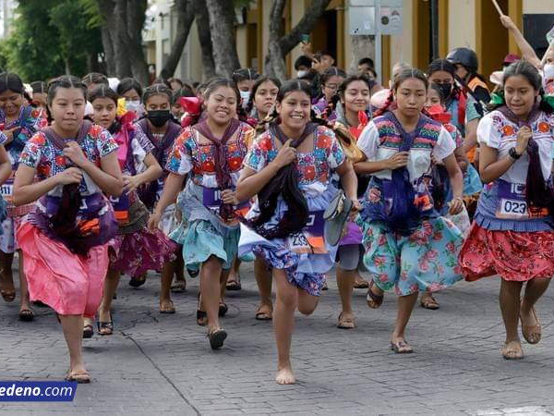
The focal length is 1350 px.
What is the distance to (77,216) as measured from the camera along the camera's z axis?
8060 mm

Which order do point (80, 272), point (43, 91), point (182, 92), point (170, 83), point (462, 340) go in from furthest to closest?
point (170, 83) > point (182, 92) > point (43, 91) > point (462, 340) > point (80, 272)

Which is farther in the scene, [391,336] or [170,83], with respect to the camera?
[170,83]

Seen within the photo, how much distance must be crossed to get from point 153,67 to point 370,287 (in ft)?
117

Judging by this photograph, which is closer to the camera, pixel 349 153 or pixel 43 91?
pixel 349 153

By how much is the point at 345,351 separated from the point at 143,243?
220cm

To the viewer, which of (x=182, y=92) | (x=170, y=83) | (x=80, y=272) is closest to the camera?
(x=80, y=272)

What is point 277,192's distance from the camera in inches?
318

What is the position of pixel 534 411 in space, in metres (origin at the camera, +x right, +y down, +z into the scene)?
(1.36, 1.08, 7.20)

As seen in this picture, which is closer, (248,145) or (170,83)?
(248,145)

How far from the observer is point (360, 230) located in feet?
35.4

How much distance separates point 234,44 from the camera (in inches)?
970

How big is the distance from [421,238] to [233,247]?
1.46 m

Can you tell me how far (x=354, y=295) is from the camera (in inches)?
474

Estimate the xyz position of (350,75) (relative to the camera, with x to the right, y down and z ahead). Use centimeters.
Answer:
(64, -115, 1175)

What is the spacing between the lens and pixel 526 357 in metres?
8.82

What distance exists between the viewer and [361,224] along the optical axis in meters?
10.1

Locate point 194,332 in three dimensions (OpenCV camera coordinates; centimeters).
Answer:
(-61, 92, 1001)

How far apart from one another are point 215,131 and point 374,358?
1997 mm

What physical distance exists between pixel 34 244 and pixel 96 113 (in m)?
2.40

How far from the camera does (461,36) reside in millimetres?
24401

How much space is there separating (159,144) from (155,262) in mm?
1151

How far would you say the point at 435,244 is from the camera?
9128 millimetres
